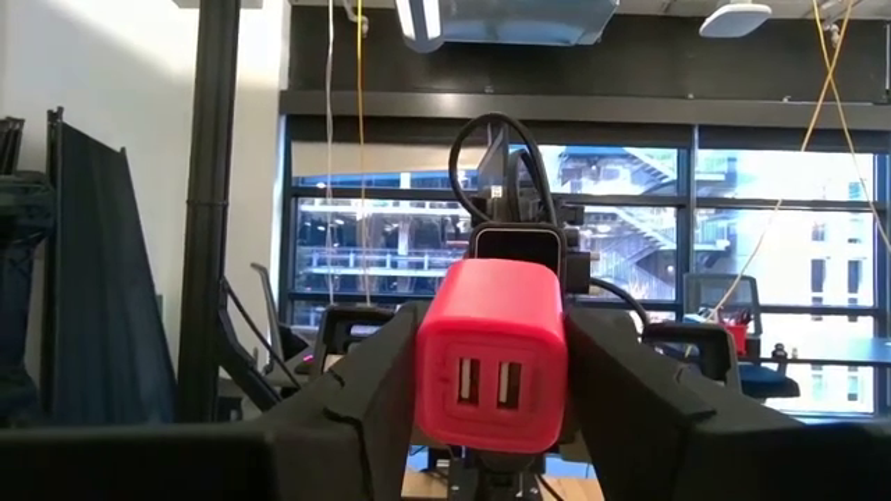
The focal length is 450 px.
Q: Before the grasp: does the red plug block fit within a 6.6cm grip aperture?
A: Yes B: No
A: A
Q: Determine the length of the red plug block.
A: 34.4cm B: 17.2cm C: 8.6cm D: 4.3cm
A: D
